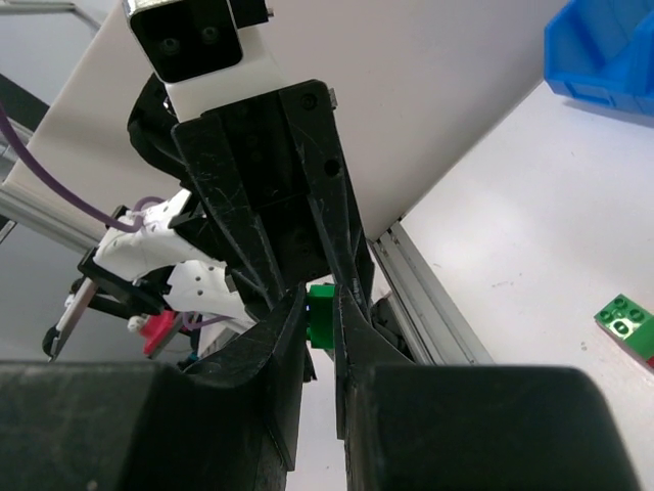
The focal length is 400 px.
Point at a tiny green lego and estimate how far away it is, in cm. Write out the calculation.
Location: (321, 294)
Edges: (320, 348), (321, 285)
Size in the image = sqrt((321 - 320)^2 + (348 - 285)^2) = 63 px
Real size ≈ 2.5 cm
Distance = focal length * real size / size in the image = 400 * 2.5 / 63 = 15.9 cm
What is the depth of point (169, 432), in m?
0.04
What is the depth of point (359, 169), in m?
0.73
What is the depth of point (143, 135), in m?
0.25
